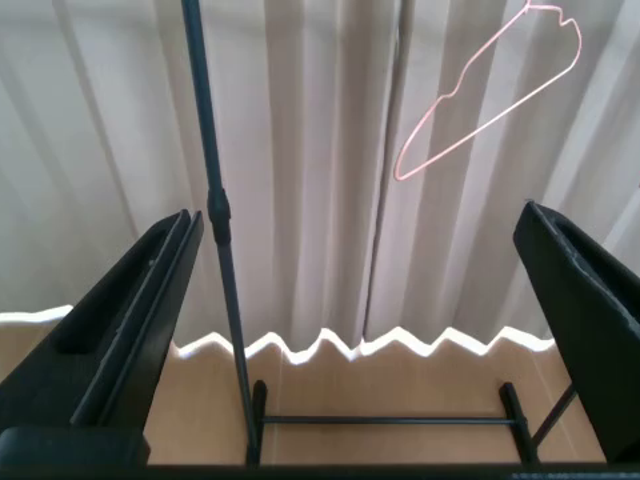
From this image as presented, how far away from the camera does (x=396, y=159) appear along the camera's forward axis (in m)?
0.986

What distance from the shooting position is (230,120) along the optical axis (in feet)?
3.099

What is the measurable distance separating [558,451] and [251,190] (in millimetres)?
1107

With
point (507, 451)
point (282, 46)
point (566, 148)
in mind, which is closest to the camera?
point (282, 46)

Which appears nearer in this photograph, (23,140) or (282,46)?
(282,46)

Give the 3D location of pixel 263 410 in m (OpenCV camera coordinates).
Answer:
(-0.164, 0.493, 1.267)

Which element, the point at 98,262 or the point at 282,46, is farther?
the point at 98,262

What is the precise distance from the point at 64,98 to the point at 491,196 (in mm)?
1032

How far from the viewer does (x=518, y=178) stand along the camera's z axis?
1.068 meters

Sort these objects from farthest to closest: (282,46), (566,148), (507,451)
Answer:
(507,451)
(566,148)
(282,46)

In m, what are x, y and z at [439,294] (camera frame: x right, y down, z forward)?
(0.355, 0.159, 1.294)

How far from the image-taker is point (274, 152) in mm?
1001

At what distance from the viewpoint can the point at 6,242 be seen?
1.246 m

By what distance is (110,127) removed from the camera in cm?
96.2

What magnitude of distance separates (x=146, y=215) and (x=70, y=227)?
0.247m

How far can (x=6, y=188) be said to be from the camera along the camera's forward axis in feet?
3.657

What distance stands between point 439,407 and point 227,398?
63.6 centimetres

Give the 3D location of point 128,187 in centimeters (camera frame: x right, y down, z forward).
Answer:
(-46.6, -12.9, 106.7)

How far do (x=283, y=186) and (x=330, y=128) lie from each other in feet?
0.602

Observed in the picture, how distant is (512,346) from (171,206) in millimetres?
1183

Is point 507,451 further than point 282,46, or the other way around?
point 507,451

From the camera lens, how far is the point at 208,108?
1.789 ft

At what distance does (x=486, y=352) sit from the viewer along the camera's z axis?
4.758ft
